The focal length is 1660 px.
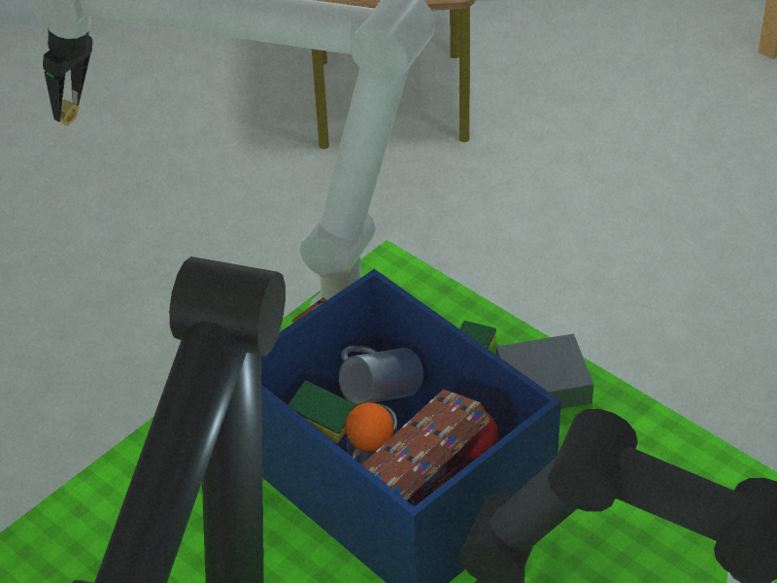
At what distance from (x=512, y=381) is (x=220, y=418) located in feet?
2.161

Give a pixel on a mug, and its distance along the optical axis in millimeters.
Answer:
(379, 374), 2542 millimeters

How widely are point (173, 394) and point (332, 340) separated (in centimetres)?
73.1

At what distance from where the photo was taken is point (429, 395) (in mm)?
2697

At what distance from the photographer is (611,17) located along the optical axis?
15.993 feet

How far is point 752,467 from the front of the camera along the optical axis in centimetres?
260.9

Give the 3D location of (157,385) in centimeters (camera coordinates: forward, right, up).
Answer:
(387.1, -53.8, -21.9)

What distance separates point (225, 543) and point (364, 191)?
27.10 inches

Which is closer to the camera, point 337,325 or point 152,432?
point 152,432

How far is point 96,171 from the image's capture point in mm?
4437

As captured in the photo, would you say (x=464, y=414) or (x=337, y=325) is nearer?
(x=464, y=414)

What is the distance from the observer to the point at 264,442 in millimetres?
2546

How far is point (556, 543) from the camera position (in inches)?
99.02

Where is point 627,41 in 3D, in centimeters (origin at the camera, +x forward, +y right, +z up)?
(478.6, 69.0, 72.1)

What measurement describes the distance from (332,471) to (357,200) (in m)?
0.451

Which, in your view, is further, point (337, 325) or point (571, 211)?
point (571, 211)

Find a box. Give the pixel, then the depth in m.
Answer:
(553,367), 2.713 m

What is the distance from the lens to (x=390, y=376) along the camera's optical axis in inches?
100.73

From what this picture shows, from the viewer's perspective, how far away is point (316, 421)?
98.82 inches
